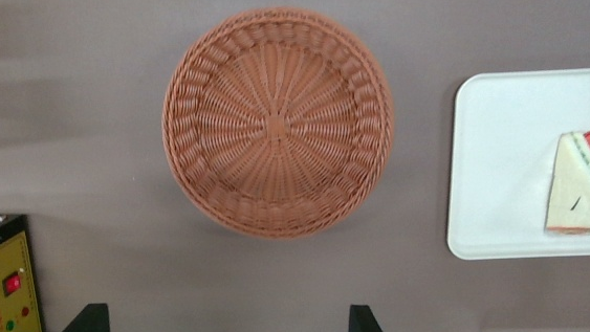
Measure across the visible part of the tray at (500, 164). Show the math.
Actual span ≈ 26.7 cm
Edges: (521, 72), (521, 257)
Span in the image = 257 - 72 = 185 px
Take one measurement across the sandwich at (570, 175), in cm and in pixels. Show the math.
Actual span ≈ 14.9 cm
Edges: (570, 132), (570, 234)
Span in the image = 234 - 132 = 102 px
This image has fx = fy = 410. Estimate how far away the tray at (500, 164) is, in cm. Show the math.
Distance from the camera = focal length * actual span / span in the image = 410 * 26.7 / 185 = 59.2 cm
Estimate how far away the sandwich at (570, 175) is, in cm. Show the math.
Distance from the camera = focal length * actual span / span in the image = 410 * 14.9 / 102 = 59.9 cm
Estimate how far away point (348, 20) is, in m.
0.535
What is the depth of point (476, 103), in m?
0.551
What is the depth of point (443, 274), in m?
0.616
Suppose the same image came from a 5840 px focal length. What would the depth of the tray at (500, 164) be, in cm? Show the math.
Distance from the camera = focal length * actual span / span in the image = 5840 * 26.7 / 185 = 842.9 cm
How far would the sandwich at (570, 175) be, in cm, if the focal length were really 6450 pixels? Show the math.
Distance from the camera = focal length * actual span / span in the image = 6450 * 14.9 / 102 = 942.2 cm
